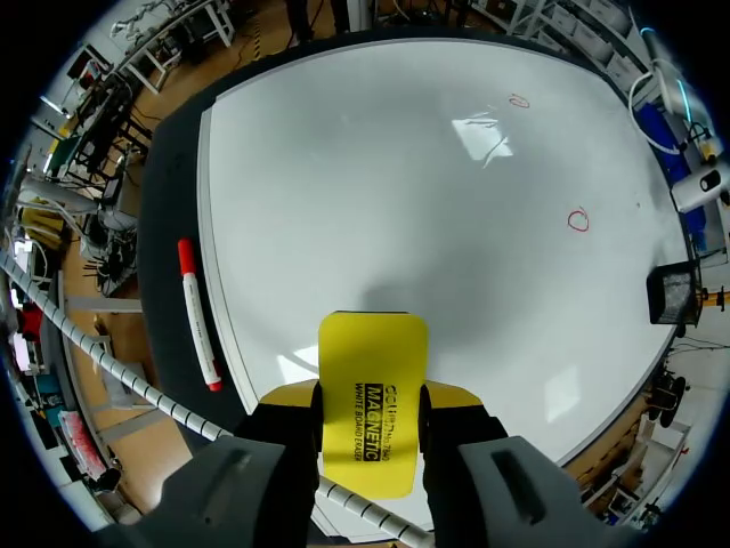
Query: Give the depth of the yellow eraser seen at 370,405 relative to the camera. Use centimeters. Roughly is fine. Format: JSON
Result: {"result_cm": 9}
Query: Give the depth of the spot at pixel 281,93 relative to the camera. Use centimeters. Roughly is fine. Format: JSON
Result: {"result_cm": 20}
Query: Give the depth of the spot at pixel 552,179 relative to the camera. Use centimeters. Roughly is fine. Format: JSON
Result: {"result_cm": 18}
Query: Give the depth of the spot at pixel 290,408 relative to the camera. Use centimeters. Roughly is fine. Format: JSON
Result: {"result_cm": 7}
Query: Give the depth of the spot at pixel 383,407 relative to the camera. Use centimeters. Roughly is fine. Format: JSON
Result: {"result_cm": 9}
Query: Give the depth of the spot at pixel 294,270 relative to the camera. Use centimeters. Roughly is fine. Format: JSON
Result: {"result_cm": 18}
